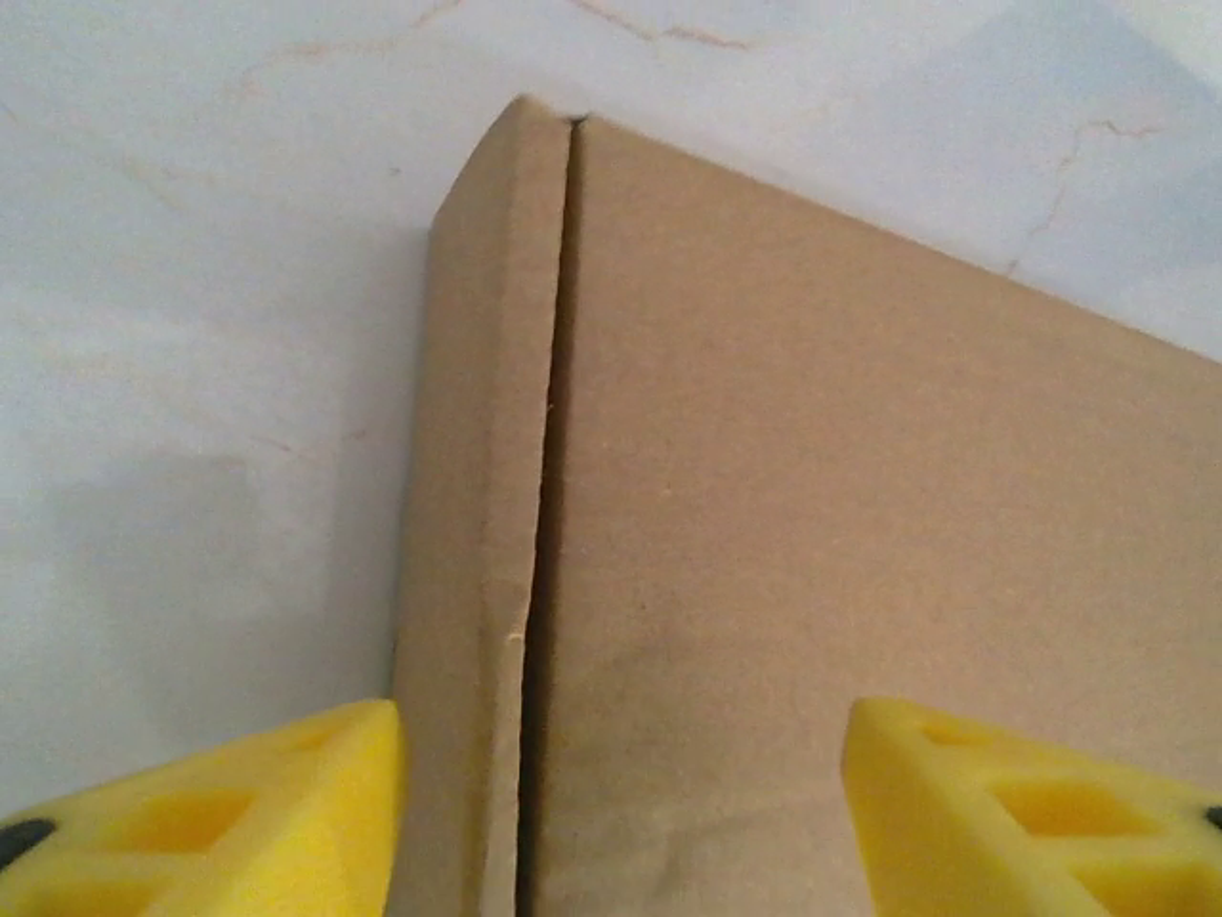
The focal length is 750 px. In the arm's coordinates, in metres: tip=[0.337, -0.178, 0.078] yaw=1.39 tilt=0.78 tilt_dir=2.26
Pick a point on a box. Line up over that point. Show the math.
Box: pixel (760, 463)
Going straight down, the gripper lands at: (588, 723)
Error right in the picture ≈ 0.032 m
Error up in the picture ≈ 0.036 m
Picture right, in the arm's axes = (cos(yaw), sin(yaw)) = (cos(1.39), sin(1.39)) = (0.180, 0.984)
Picture up, in the arm's axes = (-sin(yaw), cos(yaw)) = (-0.984, 0.180)
Move = error right × picture right + error up × picture up = 0.032 × (0.180, 0.984) + 0.036 × (-0.984, 0.180) = (-0.030, 0.038) m
Target = tip + move = (0.337, -0.178) + (-0.030, 0.038) = (0.307, -0.140) m
Length of the move = √((-0.030)² + 0.038²) = 0.048 m
Lined up to begin with (within 0.02 m)? 0.048 ≥ 0.02, so no
